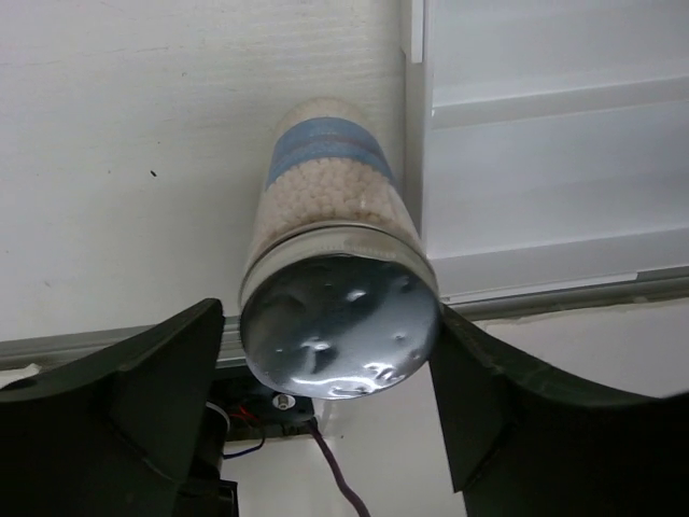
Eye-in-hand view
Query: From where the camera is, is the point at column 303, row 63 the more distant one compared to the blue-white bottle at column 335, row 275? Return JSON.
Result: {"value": true}
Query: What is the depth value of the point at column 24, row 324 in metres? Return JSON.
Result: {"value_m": 0.302}
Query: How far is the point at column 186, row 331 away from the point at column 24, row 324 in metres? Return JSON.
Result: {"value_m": 0.262}
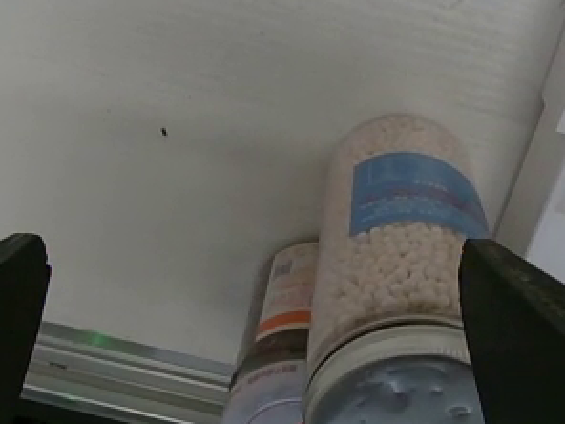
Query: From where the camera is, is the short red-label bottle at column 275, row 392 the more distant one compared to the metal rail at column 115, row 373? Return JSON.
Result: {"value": false}
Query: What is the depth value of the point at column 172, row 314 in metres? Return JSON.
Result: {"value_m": 0.359}
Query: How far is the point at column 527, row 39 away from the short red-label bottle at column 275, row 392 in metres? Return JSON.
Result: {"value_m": 0.159}
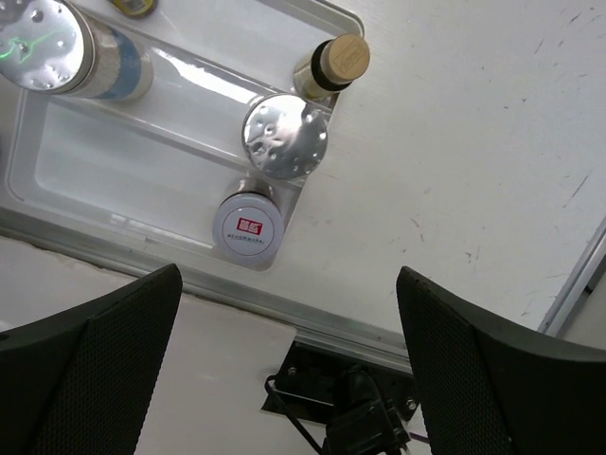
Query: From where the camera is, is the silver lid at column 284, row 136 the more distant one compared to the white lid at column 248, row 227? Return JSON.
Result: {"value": false}
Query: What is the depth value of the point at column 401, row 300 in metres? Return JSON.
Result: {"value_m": 0.140}
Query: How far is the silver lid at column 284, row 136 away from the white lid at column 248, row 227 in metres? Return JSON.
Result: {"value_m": 0.100}
